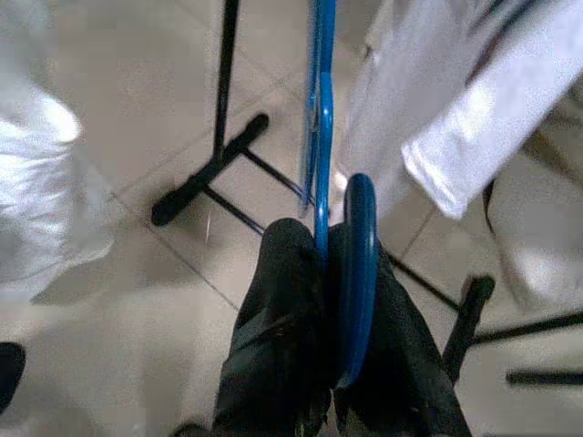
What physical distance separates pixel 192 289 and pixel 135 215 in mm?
212

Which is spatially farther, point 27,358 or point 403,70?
point 27,358

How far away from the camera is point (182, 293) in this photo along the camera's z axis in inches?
28.97

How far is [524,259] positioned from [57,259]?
0.560 m

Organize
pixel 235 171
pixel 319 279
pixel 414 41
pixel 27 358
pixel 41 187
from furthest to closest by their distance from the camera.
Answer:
pixel 235 171
pixel 27 358
pixel 414 41
pixel 41 187
pixel 319 279

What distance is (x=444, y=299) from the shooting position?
0.828 metres

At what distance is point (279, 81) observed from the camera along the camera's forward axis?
1.057 meters

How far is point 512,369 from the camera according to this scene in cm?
79.7

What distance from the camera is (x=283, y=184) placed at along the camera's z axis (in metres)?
0.893

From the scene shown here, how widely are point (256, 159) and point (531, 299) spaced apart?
635 mm

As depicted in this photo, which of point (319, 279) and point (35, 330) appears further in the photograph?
point (35, 330)

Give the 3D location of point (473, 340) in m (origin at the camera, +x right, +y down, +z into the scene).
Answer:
(0.382, 0.264, 0.762)

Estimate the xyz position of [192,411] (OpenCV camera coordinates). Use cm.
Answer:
(-17.3, 34.6, 64.1)

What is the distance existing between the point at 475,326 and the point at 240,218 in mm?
565

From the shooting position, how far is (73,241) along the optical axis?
382 mm

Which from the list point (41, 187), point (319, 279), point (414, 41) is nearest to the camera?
point (319, 279)

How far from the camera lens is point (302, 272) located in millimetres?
69

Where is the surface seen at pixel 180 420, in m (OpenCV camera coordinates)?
(-0.191, 0.356, 0.633)

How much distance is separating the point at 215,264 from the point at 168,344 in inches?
7.08

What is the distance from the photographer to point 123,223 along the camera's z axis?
78.0 cm

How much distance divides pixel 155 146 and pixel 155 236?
234 millimetres

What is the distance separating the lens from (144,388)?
25.36 inches

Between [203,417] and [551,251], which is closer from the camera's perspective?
[551,251]
